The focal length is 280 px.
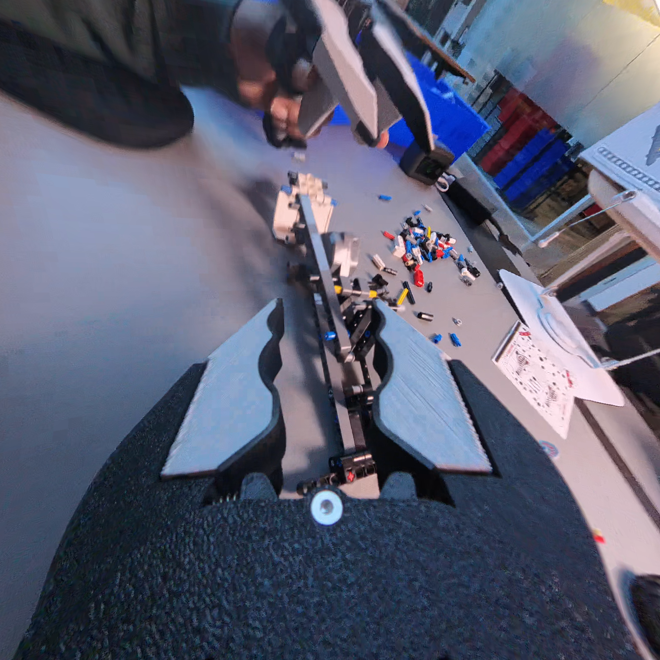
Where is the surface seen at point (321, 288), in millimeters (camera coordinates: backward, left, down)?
(-182, 5, -27)

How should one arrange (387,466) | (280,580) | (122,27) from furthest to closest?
(122,27), (387,466), (280,580)

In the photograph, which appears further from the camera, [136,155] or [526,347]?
[526,347]

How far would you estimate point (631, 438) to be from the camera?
0.362 m

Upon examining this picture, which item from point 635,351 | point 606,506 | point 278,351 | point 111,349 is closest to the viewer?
point 278,351

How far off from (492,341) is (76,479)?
37.4 centimetres

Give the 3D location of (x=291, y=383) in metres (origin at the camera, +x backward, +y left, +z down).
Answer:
(-0.183, 0.026, 0.035)

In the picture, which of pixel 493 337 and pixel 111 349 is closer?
pixel 111 349

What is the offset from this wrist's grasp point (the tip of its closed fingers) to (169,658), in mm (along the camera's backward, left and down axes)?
(116, 21, 58)

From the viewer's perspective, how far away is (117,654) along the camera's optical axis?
0.120 ft

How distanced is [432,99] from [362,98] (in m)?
0.480

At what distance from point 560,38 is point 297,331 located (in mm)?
5633

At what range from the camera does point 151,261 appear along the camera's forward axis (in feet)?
0.599

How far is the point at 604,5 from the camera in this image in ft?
10.171

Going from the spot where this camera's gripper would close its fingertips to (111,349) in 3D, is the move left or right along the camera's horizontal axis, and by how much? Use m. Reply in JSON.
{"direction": "left", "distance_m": 0.115}

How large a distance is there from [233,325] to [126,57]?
0.231 m

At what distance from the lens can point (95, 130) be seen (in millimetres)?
208

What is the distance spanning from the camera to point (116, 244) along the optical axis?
17.7 centimetres

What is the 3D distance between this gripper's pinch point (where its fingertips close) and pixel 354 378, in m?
0.075

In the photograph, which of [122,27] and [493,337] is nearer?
[122,27]

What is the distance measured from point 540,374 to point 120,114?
0.489m

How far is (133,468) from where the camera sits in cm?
6.2

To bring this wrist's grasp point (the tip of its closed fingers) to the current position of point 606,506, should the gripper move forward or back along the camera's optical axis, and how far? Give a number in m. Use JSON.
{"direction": "forward", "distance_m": 0.109}

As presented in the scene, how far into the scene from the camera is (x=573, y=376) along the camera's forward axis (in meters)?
0.367

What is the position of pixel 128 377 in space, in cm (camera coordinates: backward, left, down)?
(-14.3, 10.4, 2.4)

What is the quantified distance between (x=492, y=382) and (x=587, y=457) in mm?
132

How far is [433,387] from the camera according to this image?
83 millimetres
